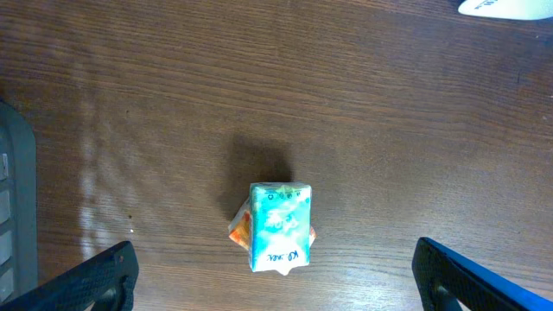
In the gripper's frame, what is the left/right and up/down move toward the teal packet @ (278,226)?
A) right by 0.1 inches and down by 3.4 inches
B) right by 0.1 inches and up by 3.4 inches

A)

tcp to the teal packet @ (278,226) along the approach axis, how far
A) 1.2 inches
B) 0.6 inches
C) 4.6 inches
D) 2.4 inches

C)

